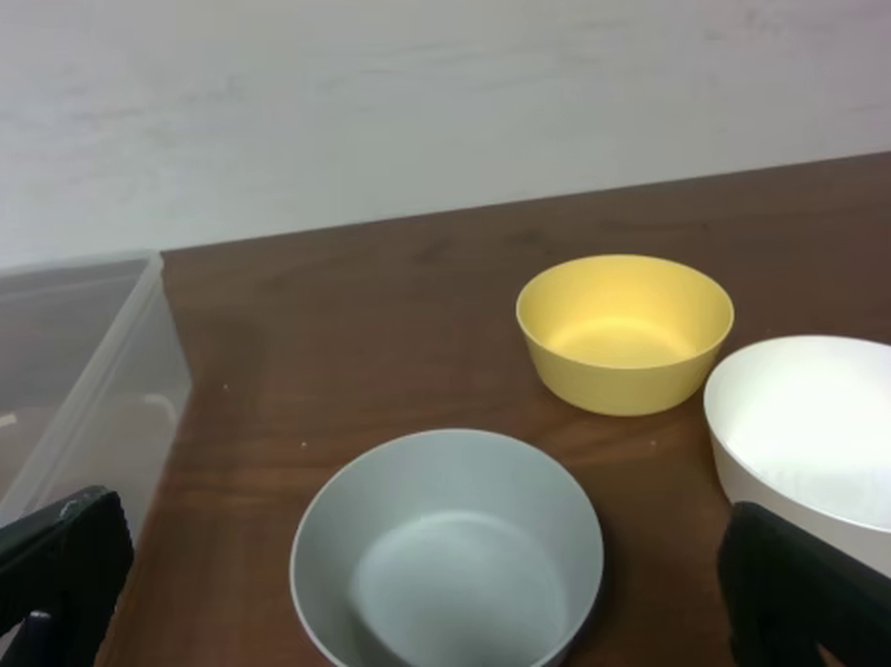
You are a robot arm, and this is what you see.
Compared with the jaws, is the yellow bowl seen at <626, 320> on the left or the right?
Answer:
The answer is right.
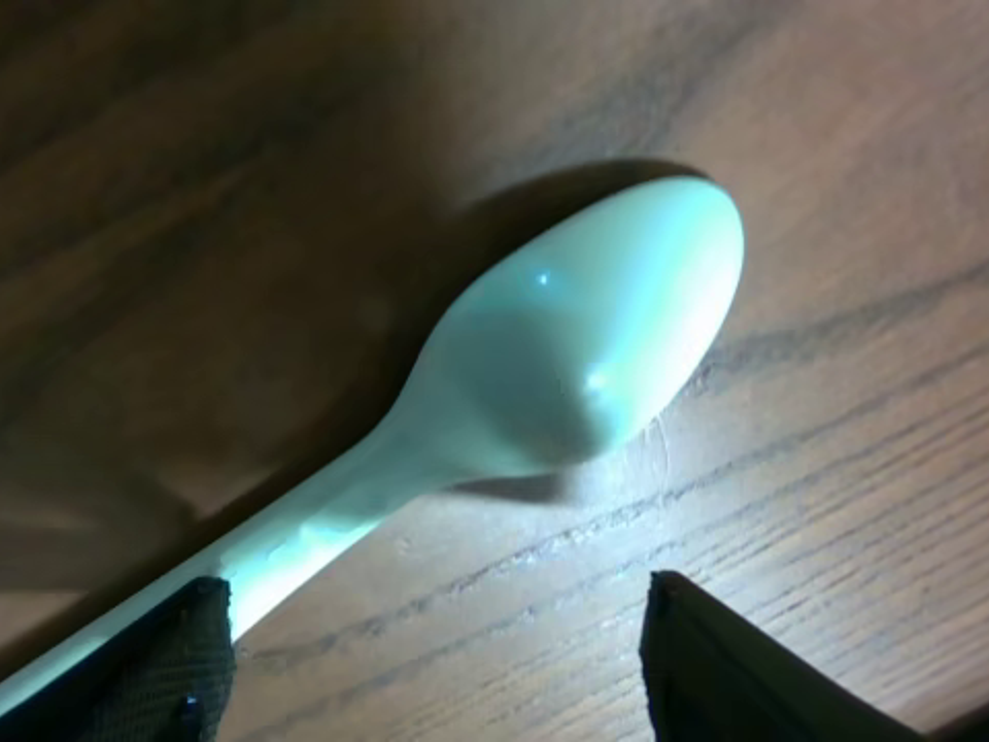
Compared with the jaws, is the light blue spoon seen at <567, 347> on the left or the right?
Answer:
The answer is right.
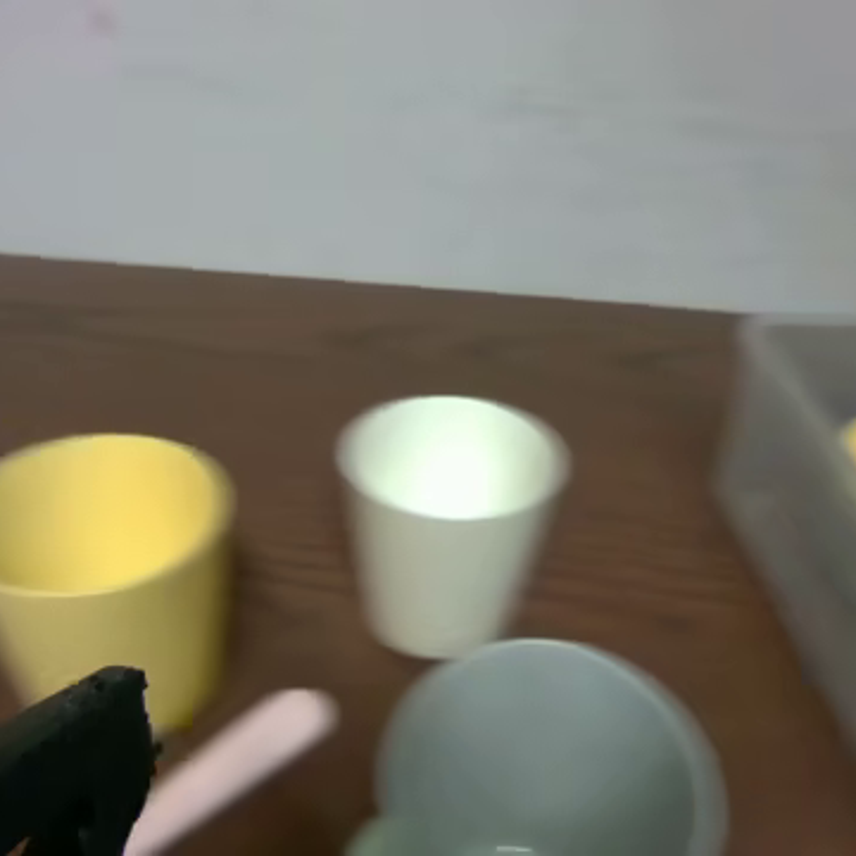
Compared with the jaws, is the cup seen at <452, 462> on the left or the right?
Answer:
The answer is left.
